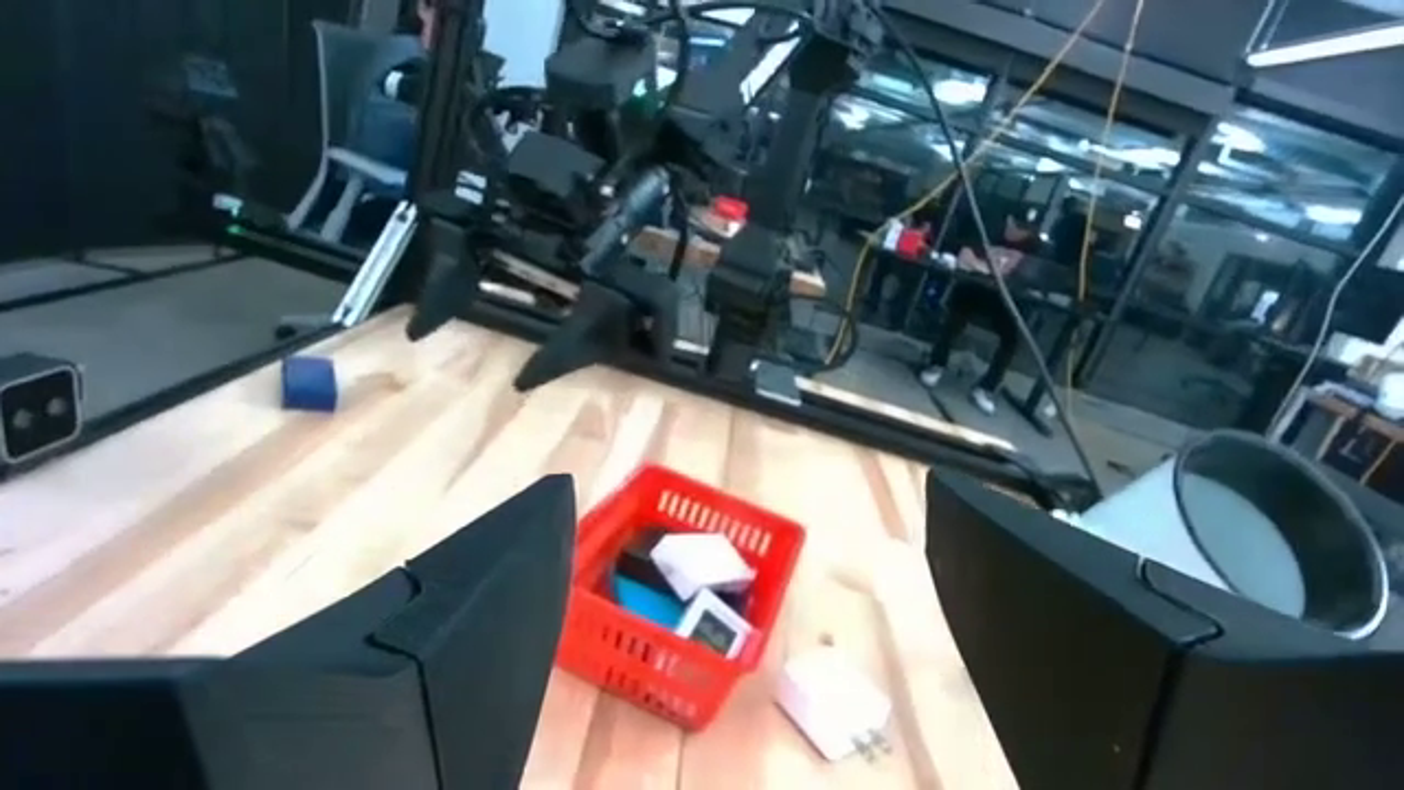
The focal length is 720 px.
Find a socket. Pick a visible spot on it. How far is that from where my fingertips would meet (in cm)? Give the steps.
Where the fingertips would meet: pixel (766, 510), depth ≈ 10.9 cm
Socket: pixel (40, 380), depth ≈ 35.8 cm
Ahead = object depth - fingertip depth = 35.8 - 10.9 = 24.9 cm
Right of the fingertips ≈ -34.4 cm
Down from the fingertips ≈ -2.2 cm
Straight-line distance = √(ahead² + right² + down²) = √(24.9² + (-34.4)² + (-2.2)²) = 42.5 cm
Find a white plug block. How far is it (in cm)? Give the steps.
Position in the image: (836, 705)
Opposite edges: (790, 661), (879, 750)
Span in the image = √((879 - 790)² + (750 - 661)²) = 126 px
True span ≈ 6.6 cm
Depth = focal length · true span / span in the image = 720 · 6.6 / 126 = 37.7 cm
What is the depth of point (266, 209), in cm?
78.9
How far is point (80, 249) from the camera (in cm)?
249.2
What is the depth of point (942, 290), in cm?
407.7
